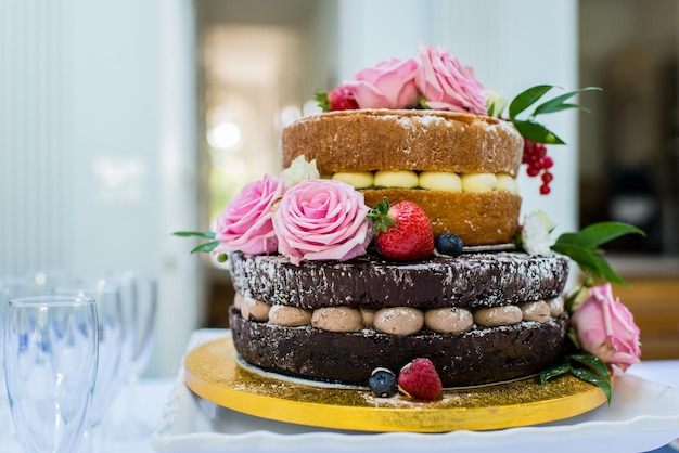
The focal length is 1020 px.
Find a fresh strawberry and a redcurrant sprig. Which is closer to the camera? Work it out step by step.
Fresh strawberry: pixel (401, 231), depth ~ 60.8 cm
Redcurrant sprig: pixel (538, 164), depth ~ 74.4 cm
Compare the depths: 60.8 < 74.4
Closer to the camera: fresh strawberry
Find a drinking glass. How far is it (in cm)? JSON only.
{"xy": [136, 346], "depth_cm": 74.9}
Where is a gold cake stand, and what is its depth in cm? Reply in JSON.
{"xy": [373, 411], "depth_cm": 55.7}
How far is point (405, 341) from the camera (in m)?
0.61
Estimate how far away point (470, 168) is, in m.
0.67
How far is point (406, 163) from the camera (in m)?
0.66
